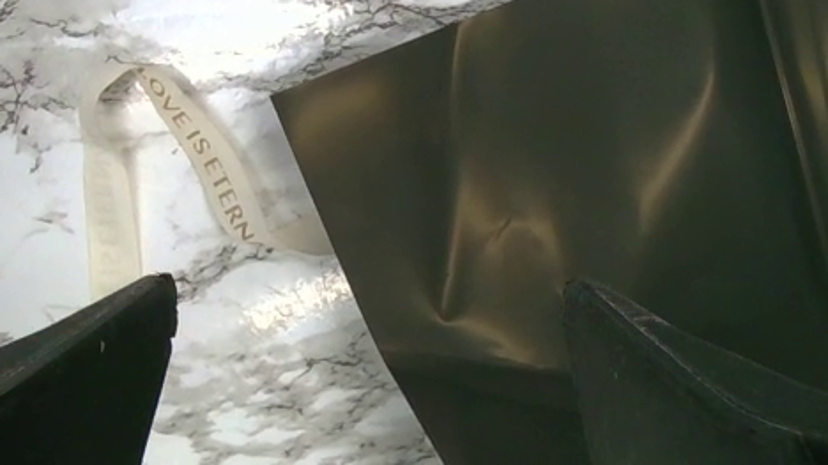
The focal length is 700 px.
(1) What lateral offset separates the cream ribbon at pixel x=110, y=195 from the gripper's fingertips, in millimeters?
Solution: Should be 135 mm left.
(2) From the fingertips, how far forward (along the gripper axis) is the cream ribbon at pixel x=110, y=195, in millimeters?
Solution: 142 mm ahead.
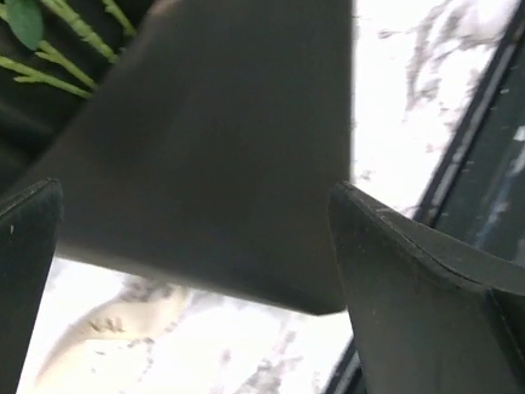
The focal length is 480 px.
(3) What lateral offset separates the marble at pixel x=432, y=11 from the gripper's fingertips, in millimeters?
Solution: Should be 200 mm right.
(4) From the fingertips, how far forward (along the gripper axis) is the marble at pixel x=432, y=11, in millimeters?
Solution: 267 mm ahead.
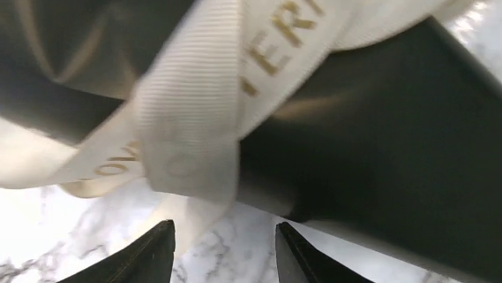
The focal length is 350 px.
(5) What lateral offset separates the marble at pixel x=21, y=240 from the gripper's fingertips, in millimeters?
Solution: Should be 117 mm left.
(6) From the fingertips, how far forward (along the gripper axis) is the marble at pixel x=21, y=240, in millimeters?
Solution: 20 mm ahead.
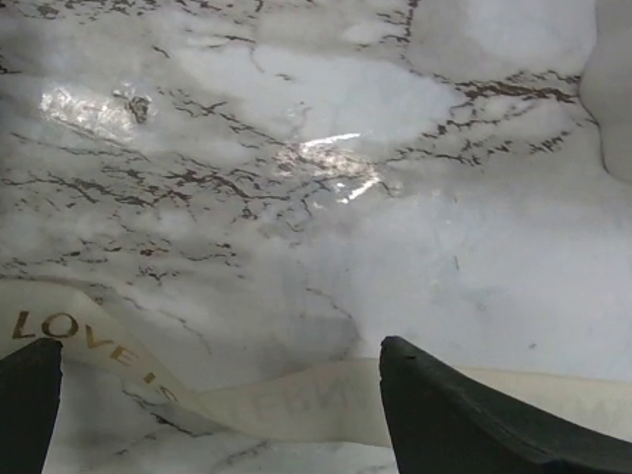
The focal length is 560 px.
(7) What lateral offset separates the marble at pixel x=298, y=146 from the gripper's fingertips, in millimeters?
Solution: Should be 22 mm right.
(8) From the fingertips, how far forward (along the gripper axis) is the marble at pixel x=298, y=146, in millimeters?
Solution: 45 mm ahead.
